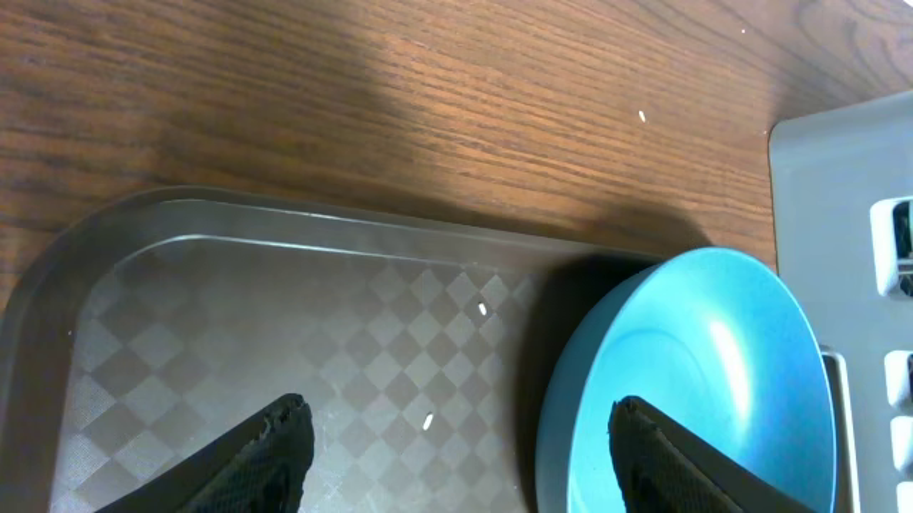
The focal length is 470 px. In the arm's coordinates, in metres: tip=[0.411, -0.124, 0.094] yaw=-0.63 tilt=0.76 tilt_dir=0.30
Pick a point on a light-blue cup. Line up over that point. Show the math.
Light-blue cup: pixel (692, 341)
Where the gripper would land: (330, 368)
Offset right in the image: about 0.215 m
Offset up in the image: about 0.008 m
Image right, in the arm's axes = (cos(yaw), sin(yaw)) = (cos(-0.63), sin(-0.63)) = (0.808, -0.589)
Image up, in the arm's axes = (-sin(yaw), cos(yaw)) = (0.589, 0.808)
Move = offset right * image right + offset up * image up = 0.215 * (0.808, -0.589) + 0.008 * (0.589, 0.808) = (0.178, -0.120) m
Goal = tip + move = (0.411, -0.124) + (0.178, -0.120) = (0.589, -0.244) m
Distance to move = sqrt(0.178^2 + (-0.120)^2) = 0.215 m
Lined up already (within 0.02 m)? 0.215 >= 0.02, so no
